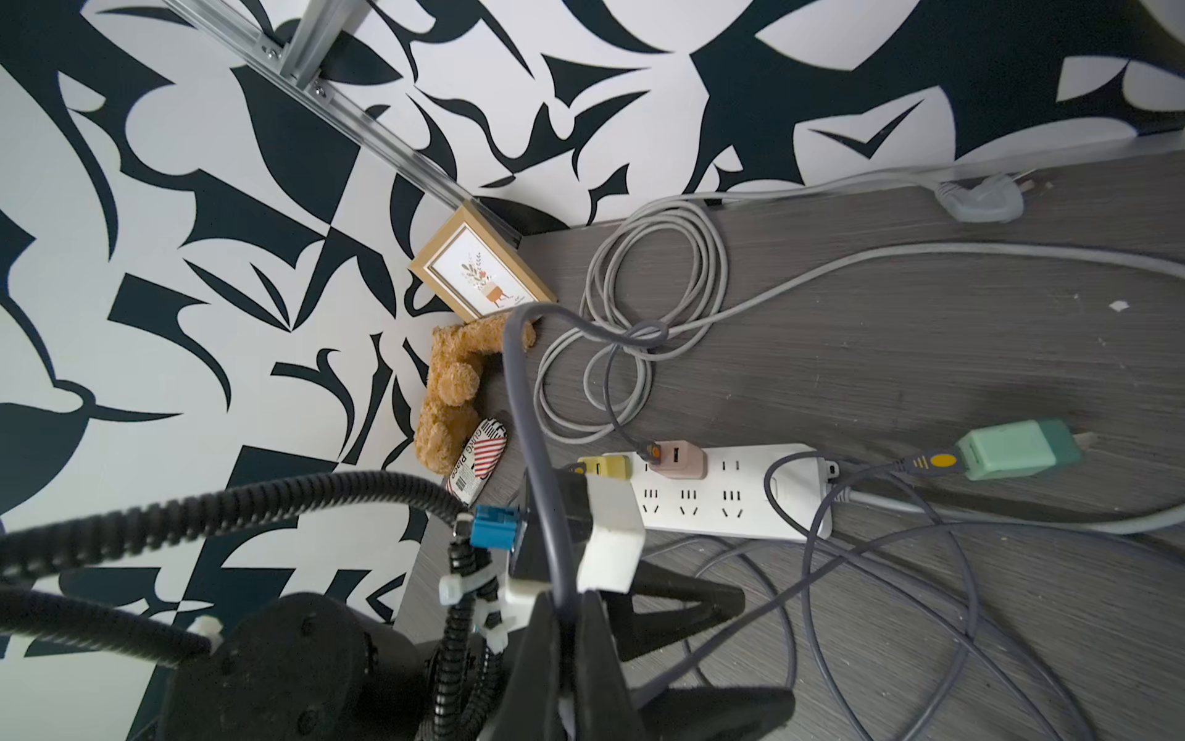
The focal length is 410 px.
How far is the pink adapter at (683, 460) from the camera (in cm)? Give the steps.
Real size ≈ 5.2 cm
Edge pixels: (652, 460), (706, 460)
Apparent size = 706 - 652 = 54 px
Depth = focal length * real size / apparent size = 410 * 5.2 / 54 = 39.5 cm
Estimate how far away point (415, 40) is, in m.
0.455
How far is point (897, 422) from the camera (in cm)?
33.6
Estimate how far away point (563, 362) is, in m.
0.612
